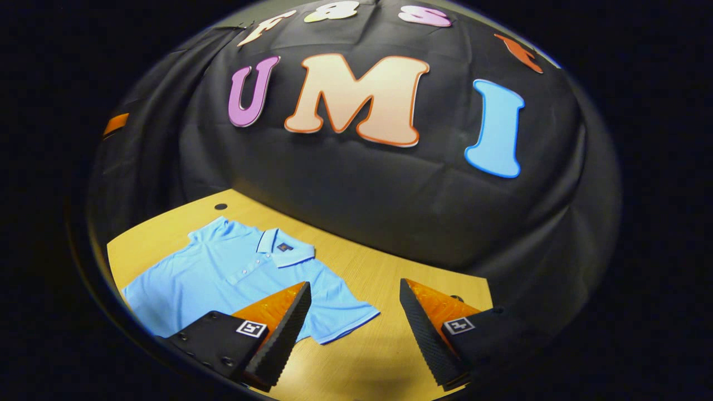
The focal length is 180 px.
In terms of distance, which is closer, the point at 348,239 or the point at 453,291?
the point at 453,291

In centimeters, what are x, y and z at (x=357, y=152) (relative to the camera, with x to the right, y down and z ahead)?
(0.1, -14.5, 41.6)

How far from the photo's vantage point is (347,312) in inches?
11.21

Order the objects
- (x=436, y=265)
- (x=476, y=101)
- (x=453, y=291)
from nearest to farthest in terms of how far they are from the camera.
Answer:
(x=476, y=101)
(x=453, y=291)
(x=436, y=265)

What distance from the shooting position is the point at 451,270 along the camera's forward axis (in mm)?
465

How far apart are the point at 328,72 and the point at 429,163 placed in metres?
0.370

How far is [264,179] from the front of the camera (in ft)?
1.858

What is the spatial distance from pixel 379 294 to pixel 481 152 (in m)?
0.430

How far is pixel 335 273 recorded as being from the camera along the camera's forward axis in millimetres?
393

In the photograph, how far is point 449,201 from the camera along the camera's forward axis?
388 millimetres

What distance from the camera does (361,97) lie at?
346 mm

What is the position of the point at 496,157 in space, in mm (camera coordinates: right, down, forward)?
(324, -125, 304)

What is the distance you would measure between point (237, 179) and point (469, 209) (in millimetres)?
824

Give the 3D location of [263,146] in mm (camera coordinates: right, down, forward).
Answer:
(-312, -221, 508)

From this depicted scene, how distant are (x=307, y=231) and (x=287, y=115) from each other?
40.4 cm

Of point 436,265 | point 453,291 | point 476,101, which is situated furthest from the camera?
point 436,265

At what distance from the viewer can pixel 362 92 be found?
0.339 metres

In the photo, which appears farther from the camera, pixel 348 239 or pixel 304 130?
pixel 348 239

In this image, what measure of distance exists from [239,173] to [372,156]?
1.764 ft

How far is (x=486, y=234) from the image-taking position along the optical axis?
0.384 metres

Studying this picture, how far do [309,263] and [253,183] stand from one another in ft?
1.412

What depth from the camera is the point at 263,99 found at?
1.294 ft
